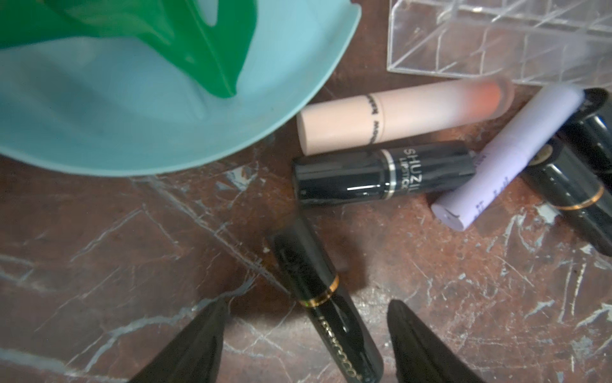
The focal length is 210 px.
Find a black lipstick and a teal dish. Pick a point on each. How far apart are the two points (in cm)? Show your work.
Black lipstick: at (321, 294), depth ~ 8.6 cm
Teal dish: at (103, 110), depth ~ 7.9 cm
Offset across the image ~ 10.5 cm
Depth offset = 8.6 - 7.9 = 0.7 cm
Total distance = sqrt(offset across the image**2 + depth offset**2) = sqrt(10.5**2 + 0.7**2) = 10.5 cm
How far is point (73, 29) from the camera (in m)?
0.063
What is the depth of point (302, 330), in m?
0.106
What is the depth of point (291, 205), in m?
0.098
